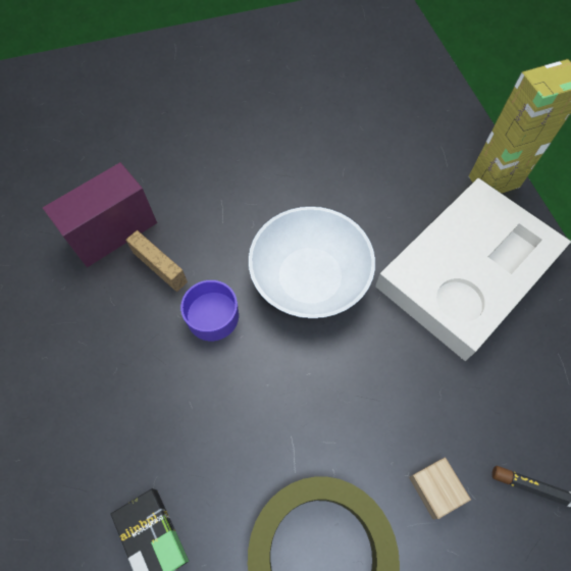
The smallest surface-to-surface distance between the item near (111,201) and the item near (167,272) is 1.2 centimeters.
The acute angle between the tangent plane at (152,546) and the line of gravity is 90°.
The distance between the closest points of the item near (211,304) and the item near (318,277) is 2.0 centimeters.
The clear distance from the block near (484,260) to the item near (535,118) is 0.5 centimeters.
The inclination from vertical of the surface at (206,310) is 90°.
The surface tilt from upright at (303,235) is 45°.
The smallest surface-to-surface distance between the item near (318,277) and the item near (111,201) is 10.8 centimeters.
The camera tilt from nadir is 26°.
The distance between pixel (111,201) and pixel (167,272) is 8.0 centimeters.
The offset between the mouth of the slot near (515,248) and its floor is 1.5 centimeters.
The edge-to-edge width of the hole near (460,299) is 4.2 centimeters.
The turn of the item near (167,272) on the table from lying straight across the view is 42°.
